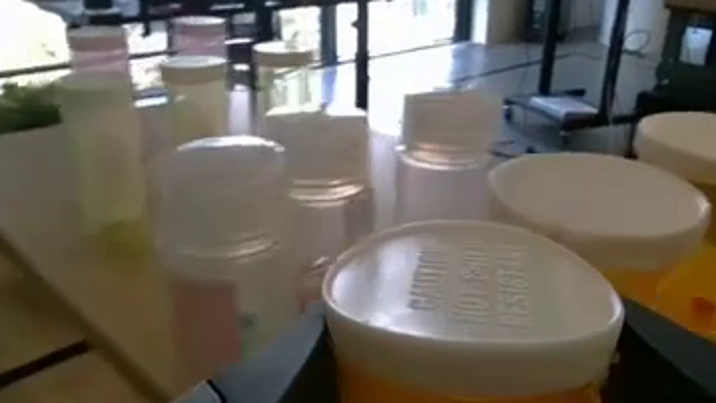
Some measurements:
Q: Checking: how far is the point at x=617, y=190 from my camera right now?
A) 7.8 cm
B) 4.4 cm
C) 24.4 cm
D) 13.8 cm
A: D
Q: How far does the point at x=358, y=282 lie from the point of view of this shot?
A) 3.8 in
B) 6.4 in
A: A
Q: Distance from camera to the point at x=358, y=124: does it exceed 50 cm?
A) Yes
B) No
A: B
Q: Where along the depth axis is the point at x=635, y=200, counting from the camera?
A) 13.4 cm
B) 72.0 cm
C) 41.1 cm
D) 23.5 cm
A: A
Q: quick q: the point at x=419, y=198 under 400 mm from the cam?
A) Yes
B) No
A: A
